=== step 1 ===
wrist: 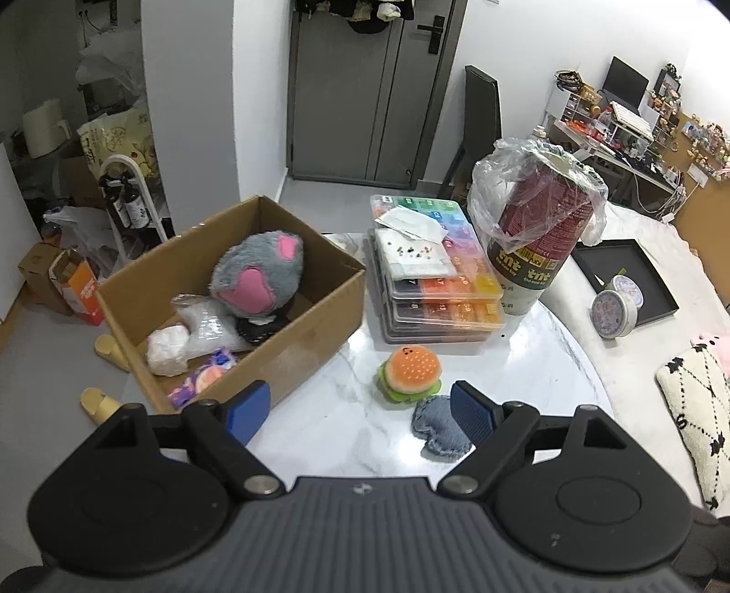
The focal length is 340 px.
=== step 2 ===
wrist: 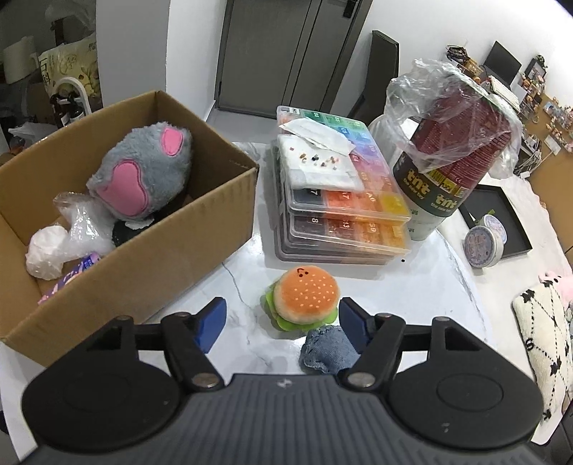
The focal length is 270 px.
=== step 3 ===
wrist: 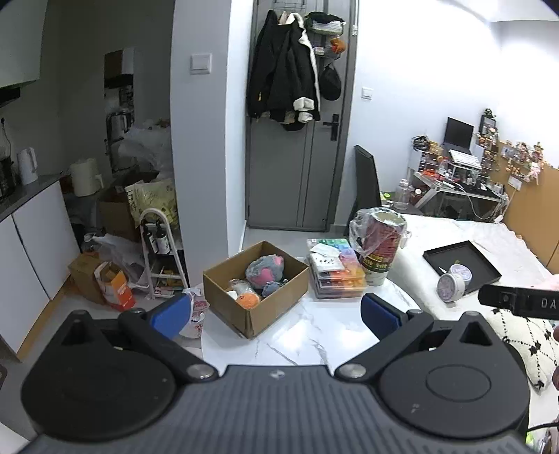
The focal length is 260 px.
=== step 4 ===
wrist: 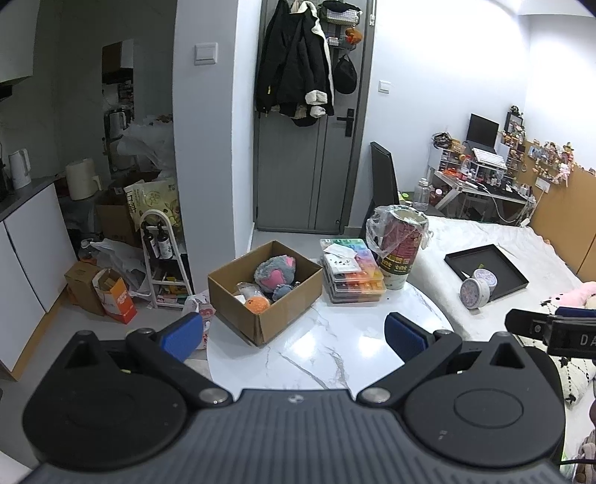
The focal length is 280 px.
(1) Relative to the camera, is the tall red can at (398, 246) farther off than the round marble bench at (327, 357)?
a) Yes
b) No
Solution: a) Yes
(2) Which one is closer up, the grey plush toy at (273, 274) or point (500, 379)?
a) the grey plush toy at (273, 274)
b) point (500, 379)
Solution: b) point (500, 379)
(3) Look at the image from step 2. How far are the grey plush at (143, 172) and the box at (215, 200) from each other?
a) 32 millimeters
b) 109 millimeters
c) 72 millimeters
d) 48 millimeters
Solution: c) 72 millimeters
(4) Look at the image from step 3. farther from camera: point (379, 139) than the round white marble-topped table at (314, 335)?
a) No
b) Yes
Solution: b) Yes
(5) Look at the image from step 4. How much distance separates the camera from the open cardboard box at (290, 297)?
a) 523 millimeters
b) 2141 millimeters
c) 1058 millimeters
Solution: a) 523 millimeters
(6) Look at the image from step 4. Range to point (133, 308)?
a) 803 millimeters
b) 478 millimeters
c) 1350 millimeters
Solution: c) 1350 millimeters
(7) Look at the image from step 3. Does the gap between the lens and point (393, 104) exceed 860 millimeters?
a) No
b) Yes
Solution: b) Yes
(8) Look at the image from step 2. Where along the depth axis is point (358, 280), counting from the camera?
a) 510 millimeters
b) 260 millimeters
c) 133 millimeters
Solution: b) 260 millimeters
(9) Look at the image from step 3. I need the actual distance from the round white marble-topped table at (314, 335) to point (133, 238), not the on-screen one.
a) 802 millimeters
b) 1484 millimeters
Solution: b) 1484 millimeters
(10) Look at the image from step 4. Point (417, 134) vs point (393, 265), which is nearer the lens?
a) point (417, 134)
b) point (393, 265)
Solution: b) point (393, 265)
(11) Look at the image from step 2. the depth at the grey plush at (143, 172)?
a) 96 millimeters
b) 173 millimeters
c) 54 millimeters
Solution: b) 173 millimeters
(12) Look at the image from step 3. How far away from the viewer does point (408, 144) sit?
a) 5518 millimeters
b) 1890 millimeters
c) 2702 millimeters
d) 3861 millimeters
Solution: b) 1890 millimeters
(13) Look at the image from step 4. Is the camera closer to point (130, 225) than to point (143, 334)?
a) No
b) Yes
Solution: a) No
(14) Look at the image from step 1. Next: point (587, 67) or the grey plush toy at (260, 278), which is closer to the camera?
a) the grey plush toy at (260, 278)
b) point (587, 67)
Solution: a) the grey plush toy at (260, 278)
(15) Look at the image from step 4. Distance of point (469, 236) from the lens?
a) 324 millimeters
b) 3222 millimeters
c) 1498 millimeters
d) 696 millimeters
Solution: c) 1498 millimeters
